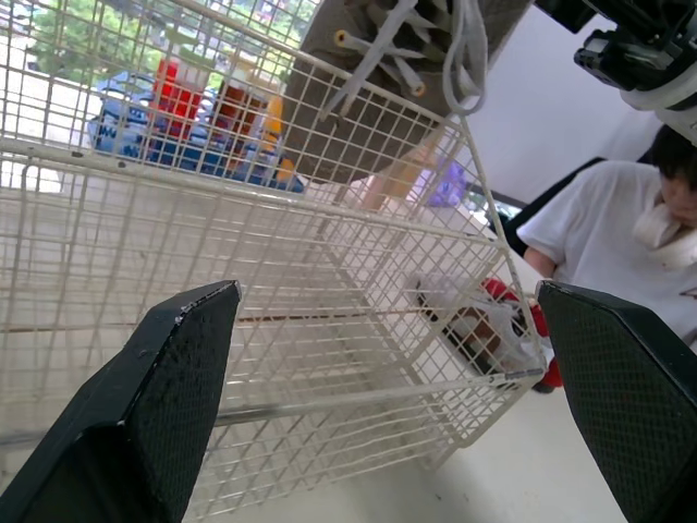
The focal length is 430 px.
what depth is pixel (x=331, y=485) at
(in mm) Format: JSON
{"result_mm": 233}
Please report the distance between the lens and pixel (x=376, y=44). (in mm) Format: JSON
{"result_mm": 234}
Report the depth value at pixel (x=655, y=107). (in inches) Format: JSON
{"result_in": 10.5}
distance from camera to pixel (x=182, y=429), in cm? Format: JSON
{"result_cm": 7.0}
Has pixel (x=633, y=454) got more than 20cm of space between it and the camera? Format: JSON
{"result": false}
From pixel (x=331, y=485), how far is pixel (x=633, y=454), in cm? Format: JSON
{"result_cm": 19.6}
